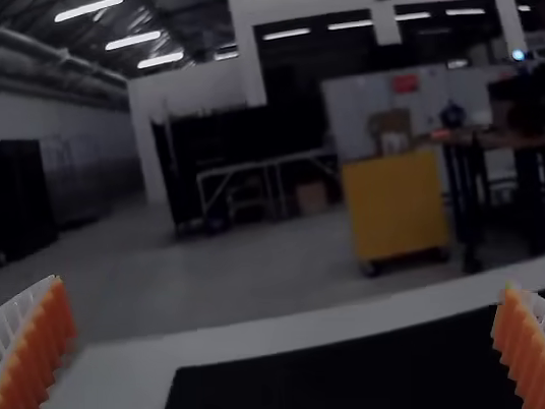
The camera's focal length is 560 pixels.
1. Tell me how far into the scene pixel (269, 199) sits, measured from the camera. [feet]
22.0 feet
2. Can you measure pixel (412, 214) to pixel (269, 199) in feet?
10.0 feet
3. How far back from the lens is pixel (413, 236) in feet?
12.6 feet
4. How far off is pixel (427, 310) from whoever took this picture in feet?
3.3 feet
5. Determine whether pixel (252, 329) is positioned at a distance of less than 2 feet from the camera.
No
6. Is pixel (412, 214) nearer the camera than pixel (335, 249), or is it the reverse?
Pixel (412, 214)
